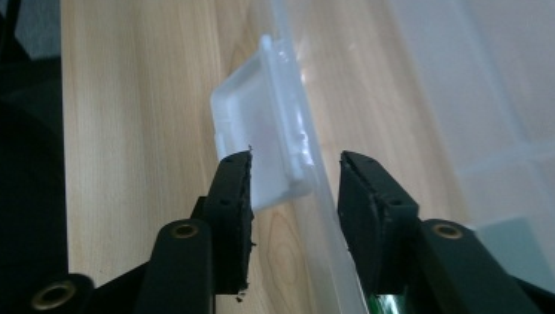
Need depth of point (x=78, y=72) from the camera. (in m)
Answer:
About 0.231 metres.
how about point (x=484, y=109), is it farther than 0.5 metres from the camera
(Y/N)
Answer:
N
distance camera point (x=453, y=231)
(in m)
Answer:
Point (x=453, y=231) sits about 0.069 metres away.
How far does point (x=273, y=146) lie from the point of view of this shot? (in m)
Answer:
Roughly 0.143 metres.
